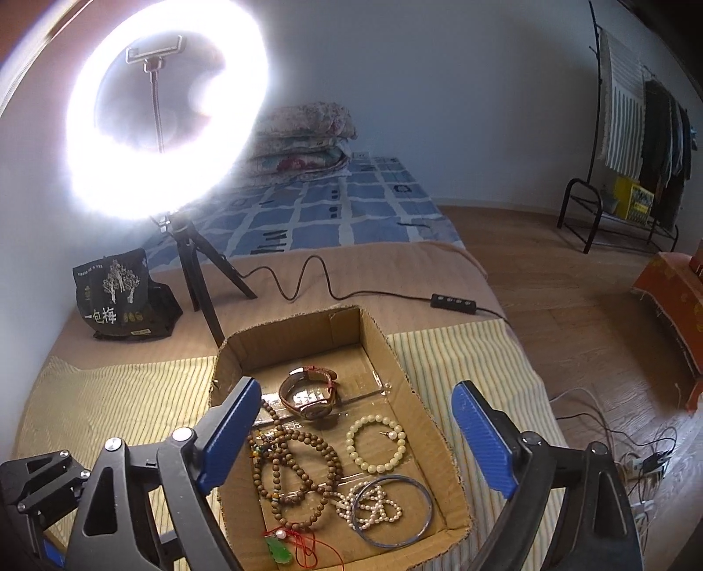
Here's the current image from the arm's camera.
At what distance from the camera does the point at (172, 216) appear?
around 10.8 inches

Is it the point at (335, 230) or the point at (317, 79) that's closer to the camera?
the point at (335, 230)

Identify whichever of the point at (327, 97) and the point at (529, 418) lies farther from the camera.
the point at (327, 97)

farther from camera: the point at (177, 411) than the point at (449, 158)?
no

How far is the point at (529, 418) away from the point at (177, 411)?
around 16.6 inches

